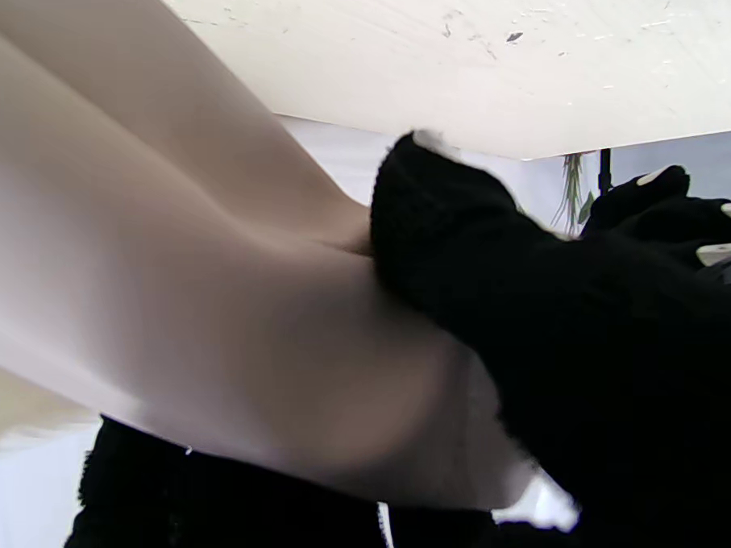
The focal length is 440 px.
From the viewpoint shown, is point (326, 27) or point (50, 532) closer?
point (326, 27)

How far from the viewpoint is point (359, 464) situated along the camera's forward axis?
0.254 feet

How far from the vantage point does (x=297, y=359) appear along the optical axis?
0.080m

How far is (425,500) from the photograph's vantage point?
0.260 feet

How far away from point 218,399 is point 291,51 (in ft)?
0.996

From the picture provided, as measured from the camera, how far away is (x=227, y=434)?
0.077 meters

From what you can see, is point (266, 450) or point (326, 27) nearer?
point (266, 450)

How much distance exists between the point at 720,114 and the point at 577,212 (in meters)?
0.385

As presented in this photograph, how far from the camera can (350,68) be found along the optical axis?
35.7 cm

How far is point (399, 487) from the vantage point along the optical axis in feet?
0.256

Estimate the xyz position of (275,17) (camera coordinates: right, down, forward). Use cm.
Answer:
(-5.5, -15.7, 26.7)

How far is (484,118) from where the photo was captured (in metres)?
0.546

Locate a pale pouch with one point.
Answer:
[183,307]

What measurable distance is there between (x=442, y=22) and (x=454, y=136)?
36.3 cm

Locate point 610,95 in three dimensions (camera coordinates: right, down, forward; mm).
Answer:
(263, -192, 475)

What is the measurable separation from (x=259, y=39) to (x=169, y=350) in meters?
0.282

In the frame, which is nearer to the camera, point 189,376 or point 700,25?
point 189,376

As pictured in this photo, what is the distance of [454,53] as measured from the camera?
0.341 metres
